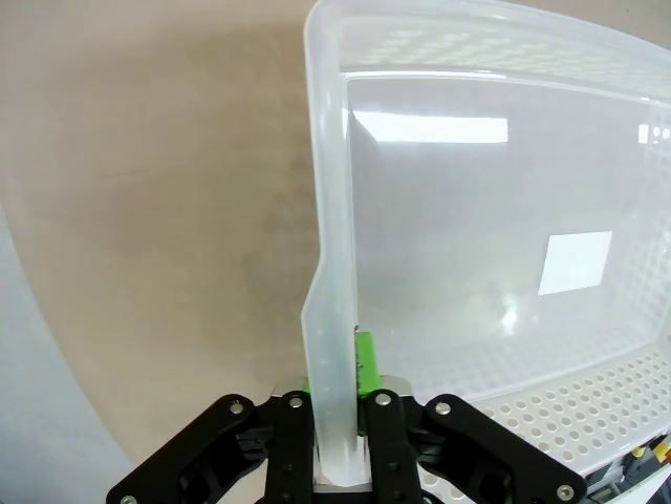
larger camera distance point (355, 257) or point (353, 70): point (355, 257)
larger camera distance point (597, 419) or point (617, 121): point (597, 419)
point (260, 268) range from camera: 16.9 centimetres
